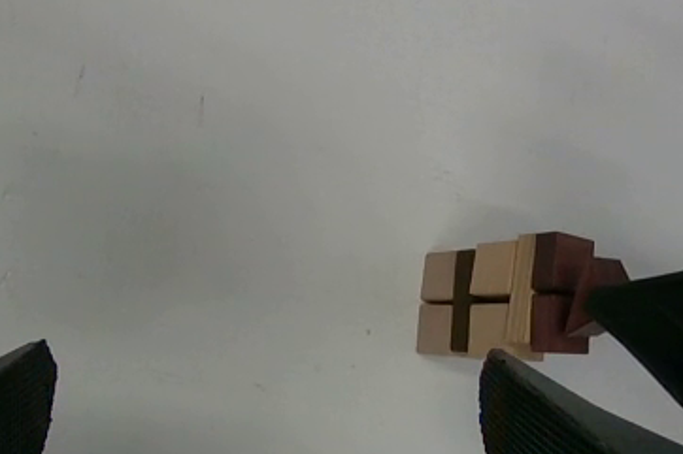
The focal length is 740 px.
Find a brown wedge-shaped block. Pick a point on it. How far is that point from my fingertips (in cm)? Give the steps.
Where the fingertips would meet: pixel (262, 356), depth: about 14.9 cm
Brown wedge-shaped block: pixel (561, 255), depth: about 37.6 cm
Ahead = object depth - fingertip depth = 37.6 - 14.9 = 22.7 cm
Right of the fingertips: about 14.4 cm
Down from the fingertips: about -2.4 cm
Straight-line distance = sqrt(ahead^2 + right^2 + down^2) = sqrt(22.7^2 + 14.4^2 + (-2.4)^2) = 27.0 cm
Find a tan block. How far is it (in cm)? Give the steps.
Pixel: (493, 255)
Edges: (490, 296), (496, 243)
Size in pixels = sqrt((496 - 490)^2 + (296 - 243)^2) = 53 px
Actual size: about 2.9 cm
Distance from the camera = focal length * actual size / size in pixels = 740 * 2.9 / 53 = 40.5 cm
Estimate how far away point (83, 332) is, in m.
0.36
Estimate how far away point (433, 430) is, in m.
0.46
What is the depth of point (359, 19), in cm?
44.7
